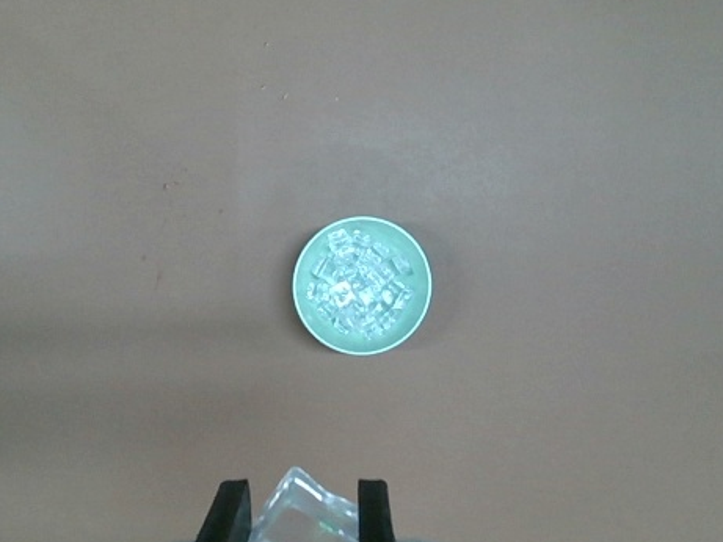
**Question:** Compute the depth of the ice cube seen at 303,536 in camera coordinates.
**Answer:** About 16.1 centimeters

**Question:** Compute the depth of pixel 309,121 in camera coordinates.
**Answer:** About 62.3 centimeters

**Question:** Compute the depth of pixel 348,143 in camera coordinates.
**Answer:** About 62.8 centimeters

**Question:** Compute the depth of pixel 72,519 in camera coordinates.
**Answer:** About 63.4 centimeters

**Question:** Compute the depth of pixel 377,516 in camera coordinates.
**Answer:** About 13.5 centimeters

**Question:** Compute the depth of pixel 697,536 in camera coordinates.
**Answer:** About 69.2 centimeters

